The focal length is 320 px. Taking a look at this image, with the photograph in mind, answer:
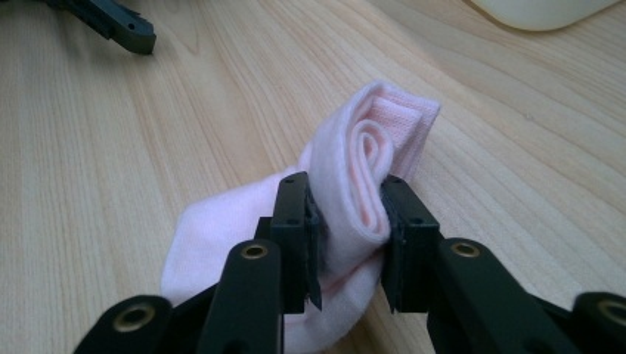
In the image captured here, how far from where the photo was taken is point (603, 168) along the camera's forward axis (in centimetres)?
12.0

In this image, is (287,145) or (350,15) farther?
(350,15)

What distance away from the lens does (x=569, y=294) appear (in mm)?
101

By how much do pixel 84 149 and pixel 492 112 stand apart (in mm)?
194

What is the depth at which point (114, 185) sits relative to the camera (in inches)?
5.77

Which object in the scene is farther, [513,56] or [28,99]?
[28,99]

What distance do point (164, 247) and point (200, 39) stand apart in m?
0.128

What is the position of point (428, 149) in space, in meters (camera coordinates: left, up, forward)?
(-0.049, 0.011, 0.134)

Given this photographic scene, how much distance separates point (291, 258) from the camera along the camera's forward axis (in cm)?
7.1

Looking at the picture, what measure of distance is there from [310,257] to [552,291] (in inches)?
3.28

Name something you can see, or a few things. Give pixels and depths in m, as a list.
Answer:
- rolled pale pink sock (355,185): 0.085 m

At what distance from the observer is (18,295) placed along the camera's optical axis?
0.415 feet

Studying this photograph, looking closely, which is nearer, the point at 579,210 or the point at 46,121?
the point at 579,210

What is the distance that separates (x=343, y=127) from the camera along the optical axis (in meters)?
0.089

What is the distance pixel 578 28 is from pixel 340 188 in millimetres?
160

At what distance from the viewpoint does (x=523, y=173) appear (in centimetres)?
12.3

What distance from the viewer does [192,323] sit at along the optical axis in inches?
2.41

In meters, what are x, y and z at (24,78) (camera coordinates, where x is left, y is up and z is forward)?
(0.177, 0.060, 0.196)
